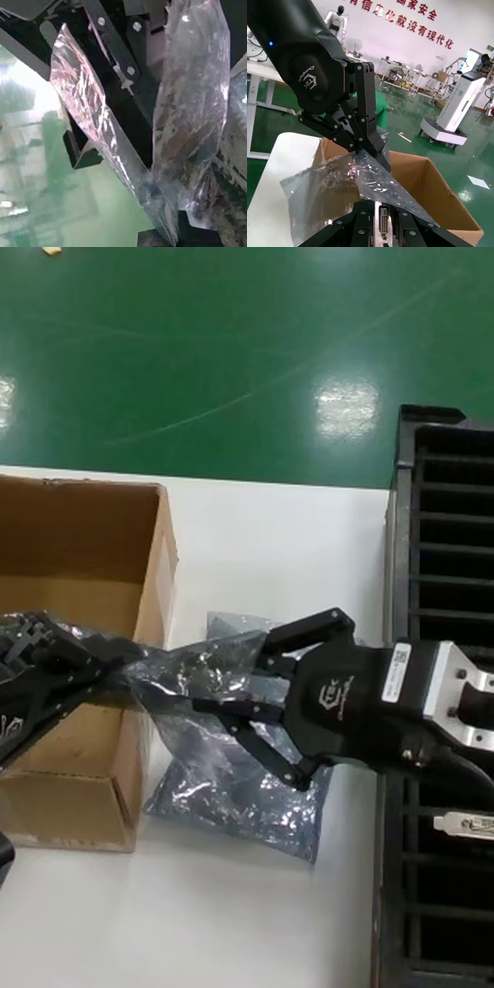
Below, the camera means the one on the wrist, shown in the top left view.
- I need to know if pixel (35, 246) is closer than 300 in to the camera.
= Yes
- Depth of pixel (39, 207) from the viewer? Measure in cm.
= 432.5
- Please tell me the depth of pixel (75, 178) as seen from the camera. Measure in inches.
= 136.3
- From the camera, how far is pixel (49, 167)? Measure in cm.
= 394.4
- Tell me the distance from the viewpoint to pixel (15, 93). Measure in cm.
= 455.8
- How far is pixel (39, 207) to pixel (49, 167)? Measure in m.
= 0.593
